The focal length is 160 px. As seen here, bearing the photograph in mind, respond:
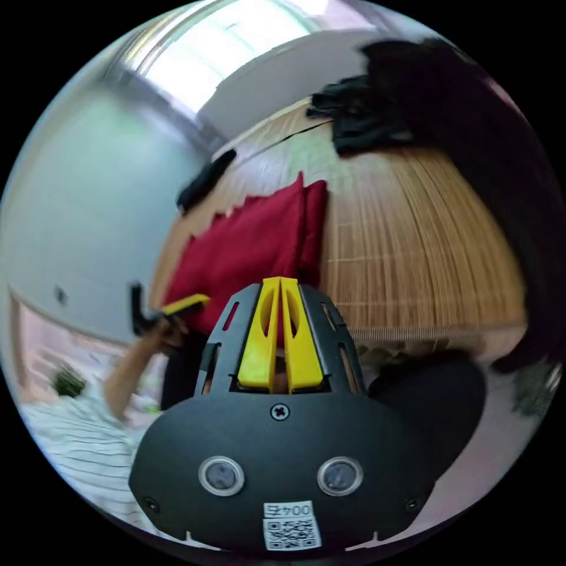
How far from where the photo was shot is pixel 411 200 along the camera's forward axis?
0.805 feet

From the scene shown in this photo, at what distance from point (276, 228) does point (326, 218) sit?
0.117m

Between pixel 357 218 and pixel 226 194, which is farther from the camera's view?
pixel 226 194

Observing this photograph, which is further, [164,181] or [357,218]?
[164,181]

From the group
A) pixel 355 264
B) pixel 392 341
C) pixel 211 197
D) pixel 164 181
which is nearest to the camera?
pixel 392 341

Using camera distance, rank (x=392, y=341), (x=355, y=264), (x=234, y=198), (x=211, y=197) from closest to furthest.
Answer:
1. (x=392, y=341)
2. (x=355, y=264)
3. (x=234, y=198)
4. (x=211, y=197)

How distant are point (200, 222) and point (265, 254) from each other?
72.2cm

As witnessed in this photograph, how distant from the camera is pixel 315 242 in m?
0.309

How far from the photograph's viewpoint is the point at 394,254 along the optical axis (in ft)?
0.795

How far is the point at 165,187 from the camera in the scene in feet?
5.600

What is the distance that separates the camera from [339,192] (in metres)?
0.353

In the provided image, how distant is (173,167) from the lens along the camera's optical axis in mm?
1752

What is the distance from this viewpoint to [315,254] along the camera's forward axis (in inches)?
11.89

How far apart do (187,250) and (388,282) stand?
2.544 feet

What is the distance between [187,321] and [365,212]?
23.36 inches

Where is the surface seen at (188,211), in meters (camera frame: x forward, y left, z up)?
(1.128, 0.769, 0.615)

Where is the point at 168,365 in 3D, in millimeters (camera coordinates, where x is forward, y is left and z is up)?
(467, 413, -284)

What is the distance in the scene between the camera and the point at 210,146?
6.835 ft

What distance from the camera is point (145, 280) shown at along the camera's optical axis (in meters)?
1.559

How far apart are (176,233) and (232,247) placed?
3.333ft

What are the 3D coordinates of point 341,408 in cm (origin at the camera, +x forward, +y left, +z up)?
(4.5, -2.0, -4.2)

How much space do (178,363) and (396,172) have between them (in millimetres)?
857

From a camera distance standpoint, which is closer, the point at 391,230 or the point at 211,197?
the point at 391,230
